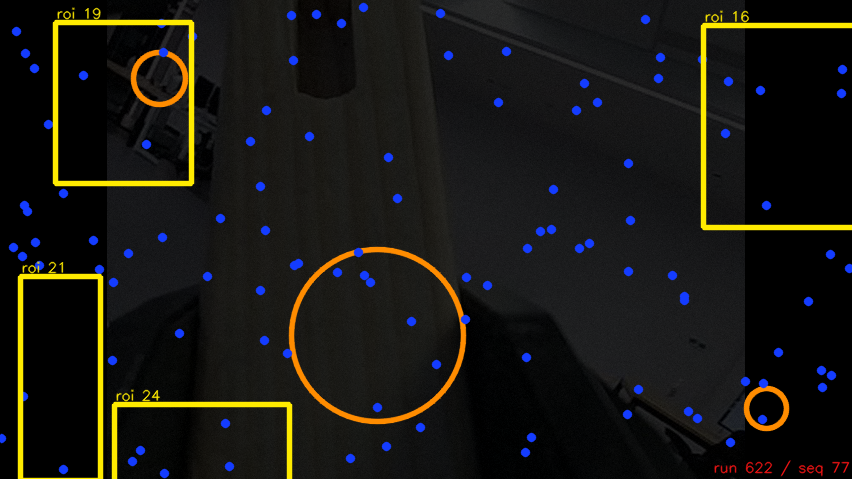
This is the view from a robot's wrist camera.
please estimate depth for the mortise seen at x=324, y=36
0.107 m.
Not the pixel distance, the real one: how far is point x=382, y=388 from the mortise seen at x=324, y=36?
0.074 m.
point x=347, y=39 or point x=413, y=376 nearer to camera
Point x=413, y=376.
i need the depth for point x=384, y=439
0.071 m.
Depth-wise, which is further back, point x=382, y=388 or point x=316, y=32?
Point x=316, y=32.
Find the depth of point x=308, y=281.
0.079 m.
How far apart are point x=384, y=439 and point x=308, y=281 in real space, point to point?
0.026 m.
